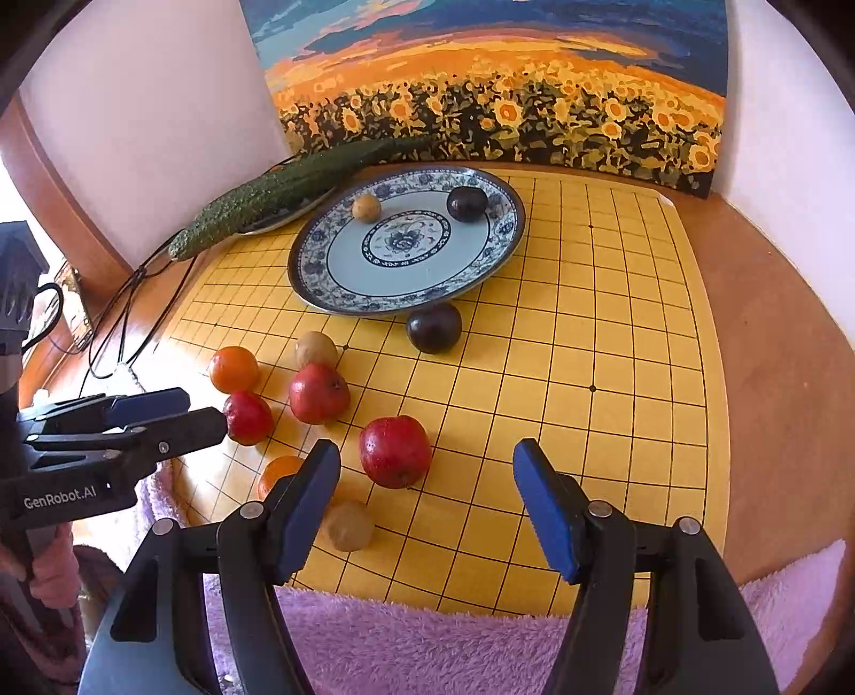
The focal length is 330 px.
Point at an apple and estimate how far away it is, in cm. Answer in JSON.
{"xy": [393, 445], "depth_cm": 12.7}
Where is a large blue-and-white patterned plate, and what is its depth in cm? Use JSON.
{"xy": [414, 259], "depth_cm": 21.6}
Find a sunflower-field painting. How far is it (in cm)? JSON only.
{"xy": [527, 95], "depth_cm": 21.9}
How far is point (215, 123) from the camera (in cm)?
29.3
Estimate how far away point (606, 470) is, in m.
0.130
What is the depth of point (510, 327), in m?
0.179
